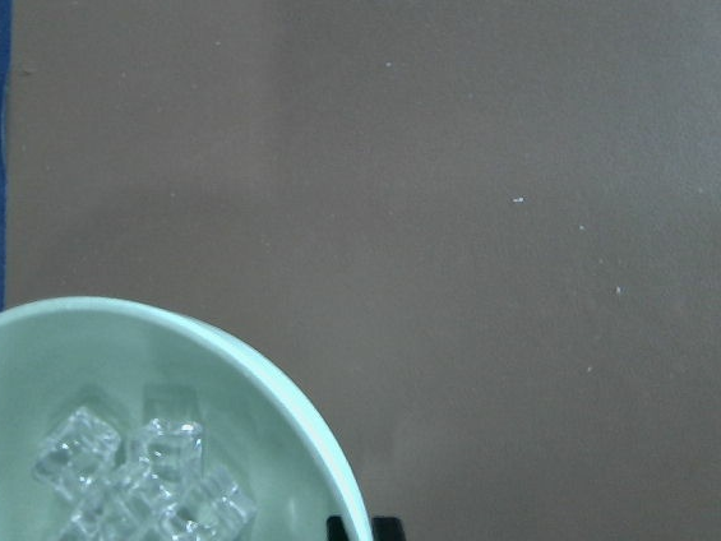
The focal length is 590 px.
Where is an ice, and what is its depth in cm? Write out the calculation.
Position in the image: (78, 451)
Opposite edges: (48, 483), (108, 423)
Size in pixels = √((108 − 48)² + (483 − 423)²) = 85 px
True size ≈ 2.7 cm
Distance = focal length × true size / size in pixels = 590 × 2.7 / 85 = 18.7 cm
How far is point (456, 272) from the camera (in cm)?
19.0
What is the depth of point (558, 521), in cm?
18.5
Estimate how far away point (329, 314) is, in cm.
19.7
